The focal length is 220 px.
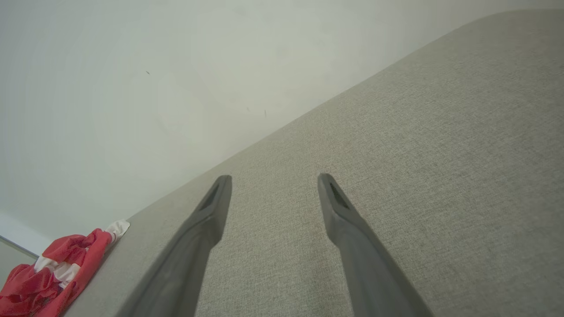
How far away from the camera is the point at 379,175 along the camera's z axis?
0.203 m

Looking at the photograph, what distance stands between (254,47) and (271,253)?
1.607ft

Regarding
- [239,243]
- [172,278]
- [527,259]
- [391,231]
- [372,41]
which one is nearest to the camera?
[172,278]

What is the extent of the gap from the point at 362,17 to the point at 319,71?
0.142 metres

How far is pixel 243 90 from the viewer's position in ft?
1.852

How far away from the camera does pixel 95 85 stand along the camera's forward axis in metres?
0.557

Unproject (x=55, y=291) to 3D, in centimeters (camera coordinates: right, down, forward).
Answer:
(-43.5, 21.8, 38.7)

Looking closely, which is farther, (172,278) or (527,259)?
(527,259)

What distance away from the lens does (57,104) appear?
0.584m

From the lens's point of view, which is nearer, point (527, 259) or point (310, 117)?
point (527, 259)

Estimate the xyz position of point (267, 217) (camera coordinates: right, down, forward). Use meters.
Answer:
(-0.019, 0.046, 0.244)

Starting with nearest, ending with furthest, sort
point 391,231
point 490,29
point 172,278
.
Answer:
1. point 172,278
2. point 391,231
3. point 490,29

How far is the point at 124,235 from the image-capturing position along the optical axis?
1.536 ft

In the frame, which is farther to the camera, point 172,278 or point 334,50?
point 334,50

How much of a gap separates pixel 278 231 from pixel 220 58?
482 mm

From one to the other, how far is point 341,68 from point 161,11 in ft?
1.424

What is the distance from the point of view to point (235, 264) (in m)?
0.222

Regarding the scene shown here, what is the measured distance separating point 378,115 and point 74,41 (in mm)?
714

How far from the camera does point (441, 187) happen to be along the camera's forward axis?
166 millimetres

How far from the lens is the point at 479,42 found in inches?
11.16

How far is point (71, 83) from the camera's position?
55.3 cm

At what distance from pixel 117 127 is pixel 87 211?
16.68 inches

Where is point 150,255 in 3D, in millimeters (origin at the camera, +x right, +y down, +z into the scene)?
(-203, 119, 326)
